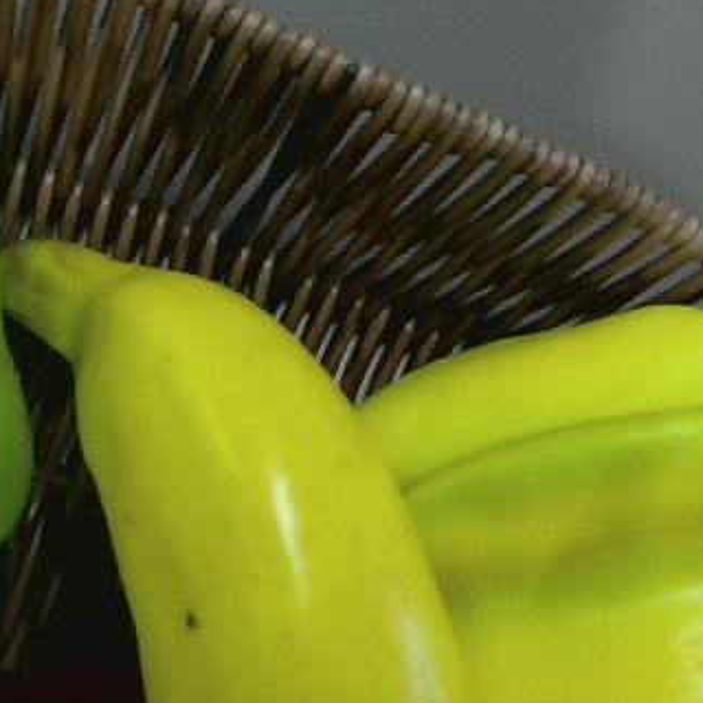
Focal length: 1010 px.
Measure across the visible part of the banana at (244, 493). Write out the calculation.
True span ~ 3.8 cm
Endpoints: (112, 539), (374, 449)
Span in the image = sqrt((374 - 112)**2 + (539 - 449)**2) = 277 px
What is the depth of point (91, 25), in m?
0.169
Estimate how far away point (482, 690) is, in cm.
14.3
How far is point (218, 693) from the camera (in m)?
0.122
